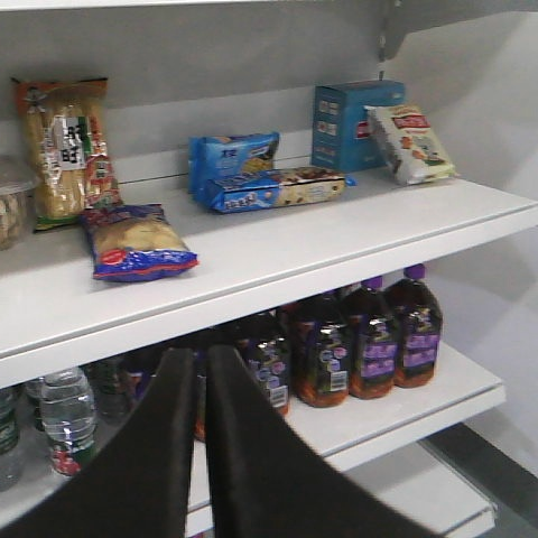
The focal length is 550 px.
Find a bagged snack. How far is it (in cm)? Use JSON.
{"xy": [136, 247], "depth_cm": 61.6}
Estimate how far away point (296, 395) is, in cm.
88.6
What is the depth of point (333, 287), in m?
0.653
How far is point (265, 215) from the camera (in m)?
0.798
